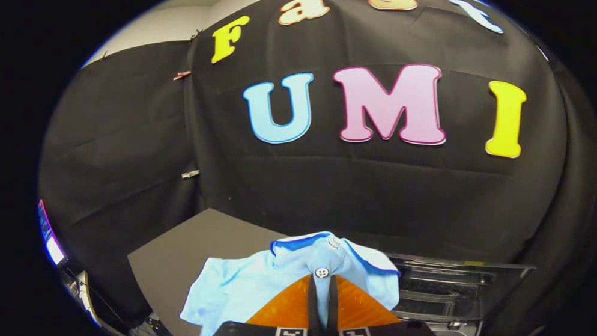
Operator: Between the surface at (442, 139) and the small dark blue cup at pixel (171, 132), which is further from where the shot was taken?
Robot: Not in the image.
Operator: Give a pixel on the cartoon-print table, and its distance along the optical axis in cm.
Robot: Not in this picture.
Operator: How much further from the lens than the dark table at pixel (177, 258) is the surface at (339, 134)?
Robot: 33.9 centimetres.
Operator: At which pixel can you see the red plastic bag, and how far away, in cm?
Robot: Not in this picture.
